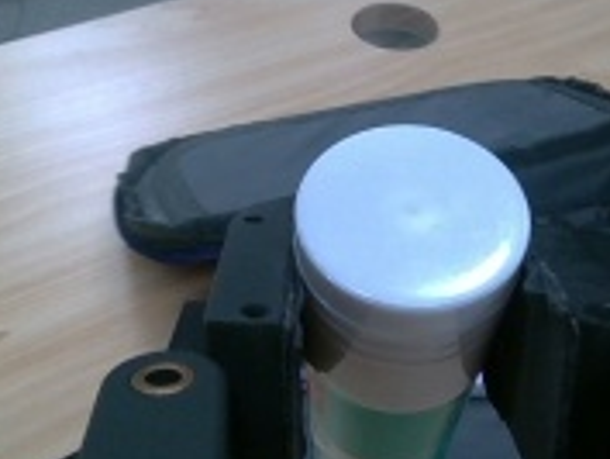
Input: How far is it from point (597,215) over to the small bottle at (408,319), in inches? Round it.
Output: 10
Input: How far is it from point (122,229) over to point (60,346), in inches? Round it.
Output: 2
Input: How far is it from point (353,88) over to point (301,143), in inches? Round it.
Output: 3
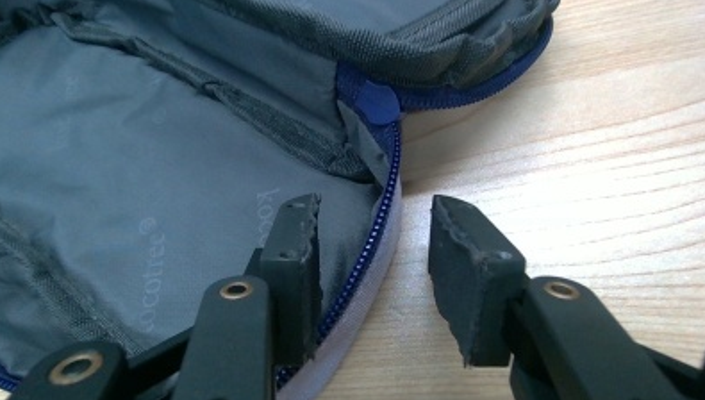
Input: How far is it from the blue zipper at (377,104) over to point (409,234), in inches? Round it.
Output: 2
Input: How far is it from point (331,190) over to point (20,13), in inches? Round it.
Output: 7
Input: How far is it from point (509,334) over to point (677,93), in inches? Round it.
Output: 5
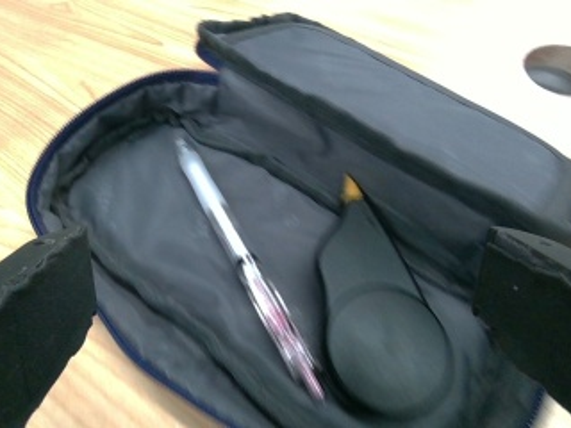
Input: How far is it from point (277,323) over to point (548,298), in inches? Round it.
Output: 4
Input: How far is it from point (537,188) over to point (225,391), in inches? Round it.
Output: 6
Input: How far is it from point (496,139) over to point (366,273), in inches? Round it.
Output: 4
